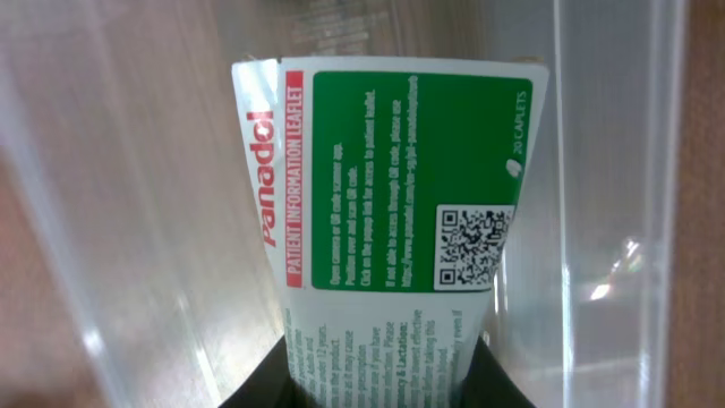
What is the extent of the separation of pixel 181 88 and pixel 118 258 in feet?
0.318

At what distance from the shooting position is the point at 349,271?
60mm

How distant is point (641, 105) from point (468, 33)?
0.083m

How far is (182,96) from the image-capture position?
0.169 metres

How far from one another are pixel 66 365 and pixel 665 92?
0.340m

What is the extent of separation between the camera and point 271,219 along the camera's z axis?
6.1 centimetres

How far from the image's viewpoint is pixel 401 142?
0.184 feet

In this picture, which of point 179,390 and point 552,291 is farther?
point 179,390

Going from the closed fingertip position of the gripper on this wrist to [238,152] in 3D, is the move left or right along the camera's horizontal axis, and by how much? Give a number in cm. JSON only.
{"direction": "left", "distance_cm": 5.7}

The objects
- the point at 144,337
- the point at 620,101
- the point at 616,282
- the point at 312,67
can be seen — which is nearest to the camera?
the point at 312,67

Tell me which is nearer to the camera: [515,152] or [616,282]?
[515,152]

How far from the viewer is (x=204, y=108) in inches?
6.68

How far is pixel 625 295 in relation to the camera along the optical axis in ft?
0.598

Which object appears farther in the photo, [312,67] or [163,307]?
[163,307]

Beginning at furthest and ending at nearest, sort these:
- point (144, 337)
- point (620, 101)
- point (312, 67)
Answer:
point (144, 337)
point (620, 101)
point (312, 67)

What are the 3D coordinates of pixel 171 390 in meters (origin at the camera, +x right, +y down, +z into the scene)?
(-0.110, 0.110, 0.213)

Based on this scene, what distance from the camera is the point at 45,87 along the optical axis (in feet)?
0.563

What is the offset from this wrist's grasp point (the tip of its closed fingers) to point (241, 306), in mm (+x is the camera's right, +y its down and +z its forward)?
(-62, 20, 101)

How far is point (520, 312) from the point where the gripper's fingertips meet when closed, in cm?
12.5

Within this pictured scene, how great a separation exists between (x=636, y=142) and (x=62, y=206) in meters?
0.279

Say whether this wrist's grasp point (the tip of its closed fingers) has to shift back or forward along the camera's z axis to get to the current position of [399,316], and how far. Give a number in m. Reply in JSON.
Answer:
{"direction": "back", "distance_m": 0.033}

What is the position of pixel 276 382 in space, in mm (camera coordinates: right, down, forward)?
(-14, 31, 63)

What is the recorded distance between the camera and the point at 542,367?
195 mm

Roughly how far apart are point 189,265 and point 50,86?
106mm

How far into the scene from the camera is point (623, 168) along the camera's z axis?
16.6cm

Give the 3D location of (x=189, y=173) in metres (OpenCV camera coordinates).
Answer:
(-0.082, -0.014, 0.178)

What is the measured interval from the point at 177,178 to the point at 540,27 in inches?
7.02
